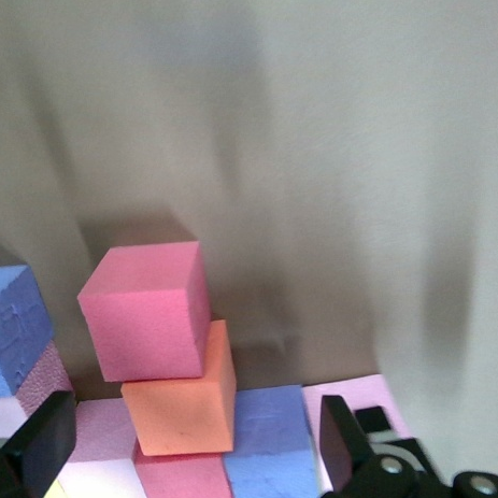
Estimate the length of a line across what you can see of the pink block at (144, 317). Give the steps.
Physical span ≈ 8.1 cm
Opposite edges: (139, 246), (149, 378)
Span in pixels = sqrt((149 - 139)^2 + (378 - 246)^2) = 132 px
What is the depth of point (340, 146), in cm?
23.7
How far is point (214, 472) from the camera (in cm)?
27.4
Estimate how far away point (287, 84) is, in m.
0.223
